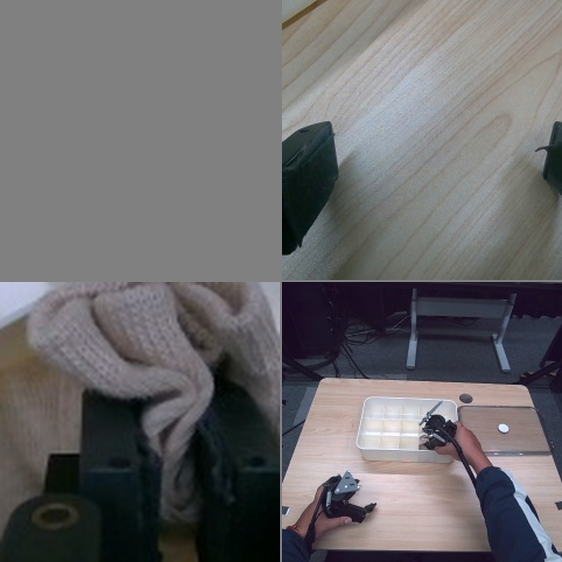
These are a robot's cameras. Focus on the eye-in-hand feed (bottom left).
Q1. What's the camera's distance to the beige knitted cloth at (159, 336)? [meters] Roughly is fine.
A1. 0.08 meters

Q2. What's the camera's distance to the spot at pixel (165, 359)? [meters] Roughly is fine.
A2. 0.09 meters

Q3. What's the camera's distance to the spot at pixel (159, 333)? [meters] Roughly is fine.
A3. 0.08 meters

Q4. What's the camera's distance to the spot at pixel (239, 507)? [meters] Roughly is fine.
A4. 0.07 meters

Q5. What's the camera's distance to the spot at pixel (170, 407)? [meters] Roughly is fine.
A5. 0.09 meters

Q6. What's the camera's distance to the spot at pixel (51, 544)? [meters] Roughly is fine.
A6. 0.06 meters

